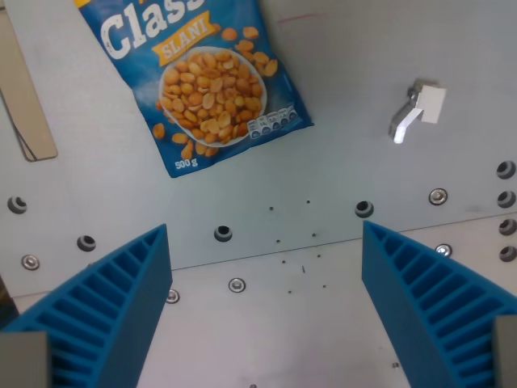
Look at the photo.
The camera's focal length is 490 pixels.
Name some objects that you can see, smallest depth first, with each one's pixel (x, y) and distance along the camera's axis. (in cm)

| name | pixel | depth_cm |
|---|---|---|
| blue peanut bag | [205, 78] | 39.0 |
| white metal bracket | [426, 99] | 41.1 |
| beige flat strip | [18, 94] | 42.6 |

